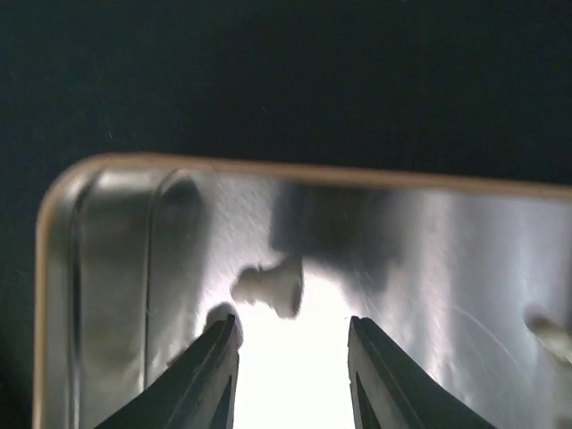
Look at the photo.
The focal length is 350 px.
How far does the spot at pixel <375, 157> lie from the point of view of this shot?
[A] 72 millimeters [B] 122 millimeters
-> [B] 122 millimeters
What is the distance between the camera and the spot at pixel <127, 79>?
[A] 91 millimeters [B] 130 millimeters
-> [B] 130 millimeters
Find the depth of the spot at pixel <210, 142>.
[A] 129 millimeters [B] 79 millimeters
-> [A] 129 millimeters
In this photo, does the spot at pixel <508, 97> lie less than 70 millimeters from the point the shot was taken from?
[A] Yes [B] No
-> [B] No
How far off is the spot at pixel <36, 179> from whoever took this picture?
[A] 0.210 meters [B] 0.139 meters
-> [B] 0.139 meters
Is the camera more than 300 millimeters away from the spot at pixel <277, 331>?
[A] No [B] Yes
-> [A] No
